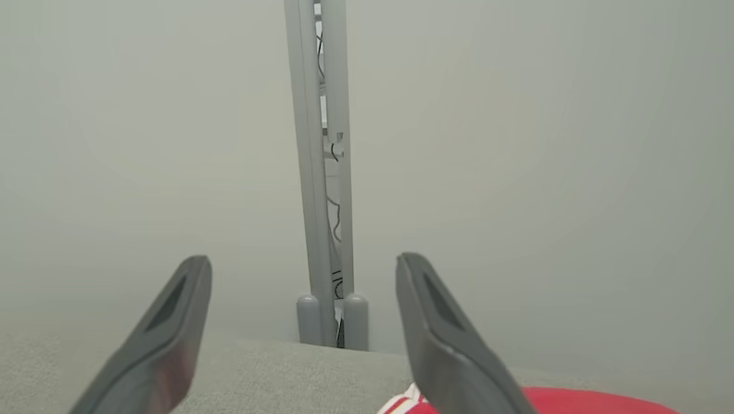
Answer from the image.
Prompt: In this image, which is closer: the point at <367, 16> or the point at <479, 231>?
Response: point at <367, 16>

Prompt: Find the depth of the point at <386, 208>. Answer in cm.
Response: 65.5

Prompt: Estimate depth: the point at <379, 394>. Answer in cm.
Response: 37.4

